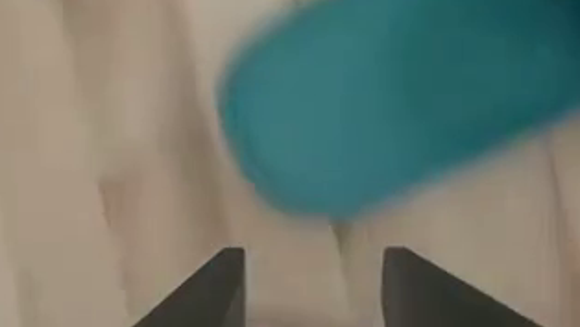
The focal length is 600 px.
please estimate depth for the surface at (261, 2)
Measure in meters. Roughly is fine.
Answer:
Depth: 0.25 m.
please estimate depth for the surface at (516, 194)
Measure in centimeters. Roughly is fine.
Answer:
Around 24 cm.
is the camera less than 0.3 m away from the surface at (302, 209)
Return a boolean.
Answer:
True
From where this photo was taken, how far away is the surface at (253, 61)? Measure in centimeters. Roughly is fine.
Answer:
22 cm from the camera.
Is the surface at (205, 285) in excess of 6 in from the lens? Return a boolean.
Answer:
False
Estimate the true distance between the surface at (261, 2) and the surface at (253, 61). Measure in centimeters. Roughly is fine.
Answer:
Around 4 cm.
